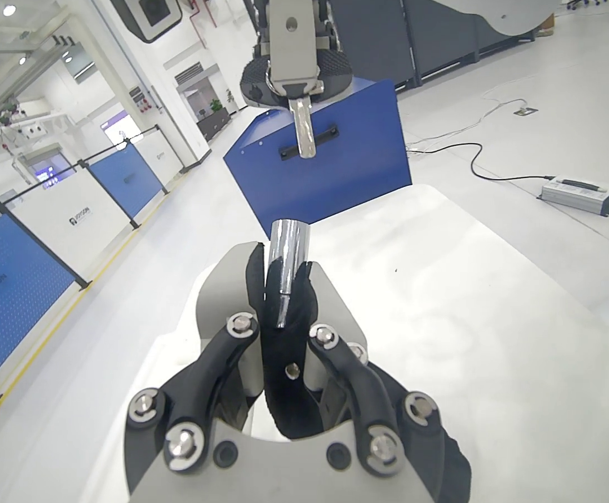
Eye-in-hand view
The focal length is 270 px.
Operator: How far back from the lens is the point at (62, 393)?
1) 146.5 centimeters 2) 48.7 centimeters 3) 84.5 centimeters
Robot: 1) 146.5 centimeters
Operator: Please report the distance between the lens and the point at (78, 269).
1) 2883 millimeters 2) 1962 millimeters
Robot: 1) 2883 millimeters
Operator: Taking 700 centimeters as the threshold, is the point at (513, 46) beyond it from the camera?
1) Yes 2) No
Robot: 2) No
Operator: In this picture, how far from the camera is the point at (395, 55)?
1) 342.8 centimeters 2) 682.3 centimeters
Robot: 1) 342.8 centimeters
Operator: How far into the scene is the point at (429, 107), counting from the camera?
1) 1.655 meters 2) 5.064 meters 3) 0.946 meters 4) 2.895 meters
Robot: 4) 2.895 meters
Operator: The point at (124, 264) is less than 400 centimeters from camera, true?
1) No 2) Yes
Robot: 2) Yes
